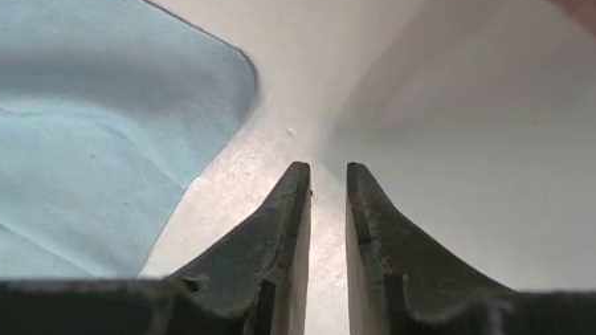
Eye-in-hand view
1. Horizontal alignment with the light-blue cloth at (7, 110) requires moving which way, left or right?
Left
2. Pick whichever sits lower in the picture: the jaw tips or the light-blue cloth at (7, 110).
The jaw tips
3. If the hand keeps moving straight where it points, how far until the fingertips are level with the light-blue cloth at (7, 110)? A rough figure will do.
1 inch
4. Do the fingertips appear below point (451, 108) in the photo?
Yes
